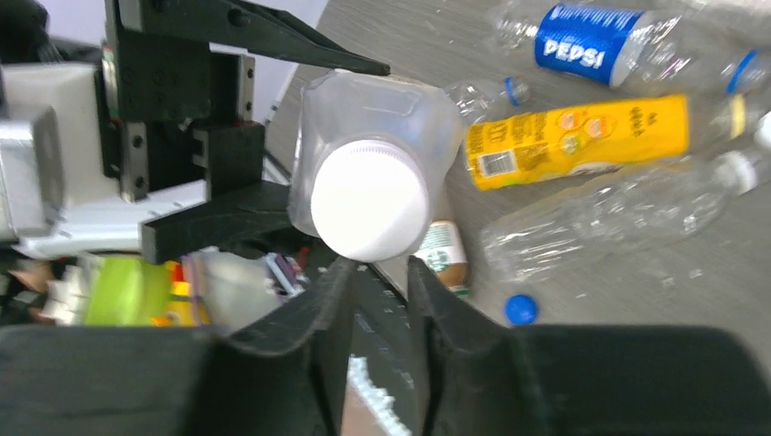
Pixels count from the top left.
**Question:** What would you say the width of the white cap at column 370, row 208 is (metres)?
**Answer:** 0.039 metres.

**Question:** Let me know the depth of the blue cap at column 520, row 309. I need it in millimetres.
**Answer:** 375 millimetres.

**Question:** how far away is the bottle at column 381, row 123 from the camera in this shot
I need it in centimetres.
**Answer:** 15.1 centimetres.

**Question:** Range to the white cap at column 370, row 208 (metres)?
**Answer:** 0.129 metres.

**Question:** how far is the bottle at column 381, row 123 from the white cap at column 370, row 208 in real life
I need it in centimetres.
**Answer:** 4.0 centimetres.

